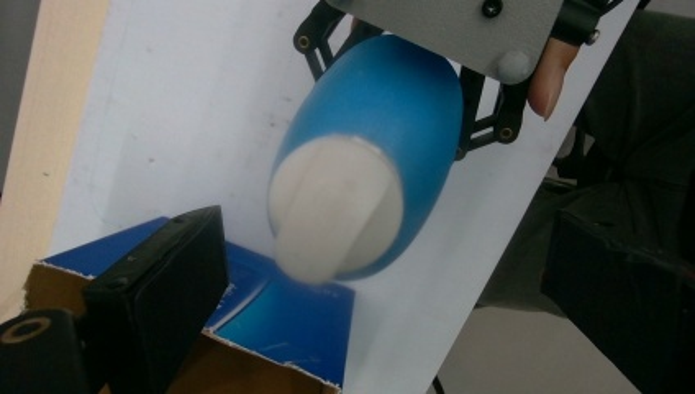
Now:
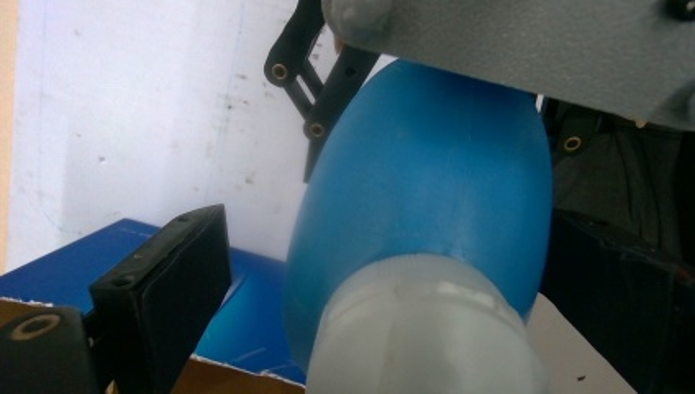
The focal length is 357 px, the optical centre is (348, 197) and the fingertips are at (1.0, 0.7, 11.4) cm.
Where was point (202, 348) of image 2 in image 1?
[233, 335]
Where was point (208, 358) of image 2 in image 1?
[239, 345]
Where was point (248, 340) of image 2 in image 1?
[273, 334]
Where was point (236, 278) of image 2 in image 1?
[261, 279]
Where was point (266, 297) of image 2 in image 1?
[288, 300]
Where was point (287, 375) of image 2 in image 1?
[308, 368]
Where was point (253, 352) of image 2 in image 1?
[278, 344]
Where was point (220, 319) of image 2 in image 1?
[249, 312]
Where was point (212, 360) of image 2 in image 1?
[242, 346]
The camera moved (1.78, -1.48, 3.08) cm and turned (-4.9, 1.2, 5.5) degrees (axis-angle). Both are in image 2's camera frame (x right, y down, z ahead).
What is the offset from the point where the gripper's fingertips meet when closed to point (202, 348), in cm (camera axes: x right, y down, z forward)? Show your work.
Match in image 1: (233, 335)
Lens distortion: small
Corrected for the turn = (233, 335) rotated by (4.9, -1.2, -5.5) degrees = (240, 312)
Parallax in x = 240 - 202 = 38 px
Pixels from centre = 240 - 348 = -108 px
Depth = (focal length * move right - pixels from centre * move ahead) / parallax = (357 * 1.78 - (-108) * 3.08) / 38 = (635.46 - (-332.64)) / 38 = 968.1 / 38 = 25.5 cm
Right of the camera = (x - centre x) * depth / focal length = (202 - 348) * 25.5 / 357 = -10.4 cm
Down from the camera = (y - centre y) * depth / focal length = (348 - 197) * 25.5 / 357 = 10.8 cm
Offset = (right, down, depth) - fingertips = (-10.4, 10.8, 25.5) - (1.0, 0.7, 11.4) = (-11.4, 10.1, 14.1) cm
Would the fingertips close on that exact spot? no
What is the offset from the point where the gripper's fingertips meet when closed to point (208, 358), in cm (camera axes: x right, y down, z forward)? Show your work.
Match in image 1: (239, 345)
Lens distortion: small
Corrected for the turn = (239, 345) rotated by (4.9, -1.2, -5.5) degrees = (247, 321)
Parallax in x = 247 - 208 = 39 px
Pixels from centre = 247 - 348 = -101 px
Depth = (focal length * move right - pixels from centre * move ahead) / parallax = (357 * 1.78 - (-101) * 3.08) / 39 = (635.46 - (-311.08)) / 39 = 946.54 / 39 = 24.3 cm
Right of the camera = (x - centre x) * depth / focal length = (208 - 348) * 24.3 / 357 = -9.5 cm
Down from the camera = (y - centre y) * depth / focal length = (358 - 197) * 24.3 / 357 = 11.0 cm
Offset = (right, down, depth) - fingertips = (-9.5, 11.0, 24.3) - (1.0, 0.7, 11.4) = (-10.5, 10.3, 12.9) cm
Would the fingertips close on that exact spot? no
